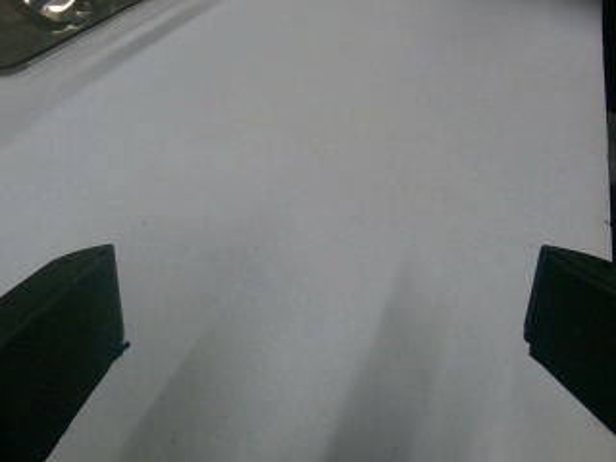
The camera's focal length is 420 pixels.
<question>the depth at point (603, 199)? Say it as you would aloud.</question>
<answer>Twenty centimetres.</answer>
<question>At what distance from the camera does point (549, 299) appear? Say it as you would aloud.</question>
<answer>Eight centimetres.</answer>
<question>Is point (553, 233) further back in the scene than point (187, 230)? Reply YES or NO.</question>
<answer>YES.</answer>
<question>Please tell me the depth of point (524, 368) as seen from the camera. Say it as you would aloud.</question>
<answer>Fourteen centimetres.</answer>
